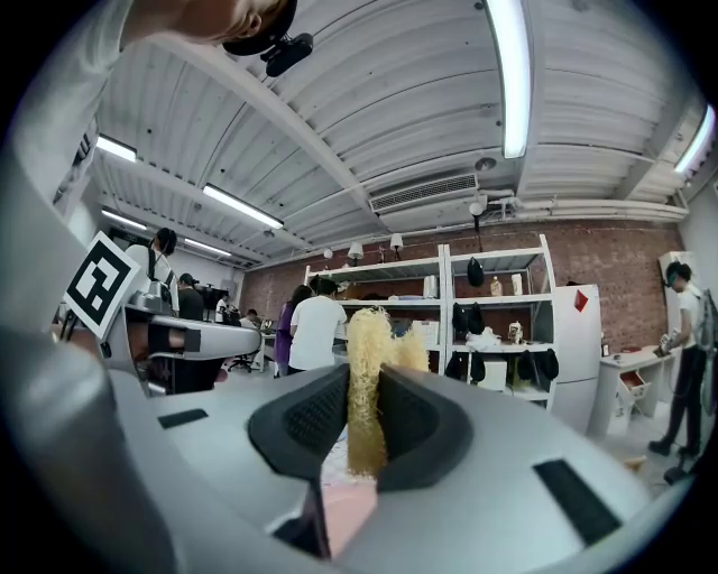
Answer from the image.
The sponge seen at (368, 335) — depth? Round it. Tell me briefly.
0.1 m or so.
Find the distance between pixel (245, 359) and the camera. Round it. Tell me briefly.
Maybe 2.7 m.
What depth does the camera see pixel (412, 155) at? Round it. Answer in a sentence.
It's roughly 1.5 m from the lens.
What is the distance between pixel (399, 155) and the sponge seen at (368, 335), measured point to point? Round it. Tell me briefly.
About 2.0 m, straight-line.
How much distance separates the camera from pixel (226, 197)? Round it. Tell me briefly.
Roughly 1.6 m.
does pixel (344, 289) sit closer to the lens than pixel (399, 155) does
no
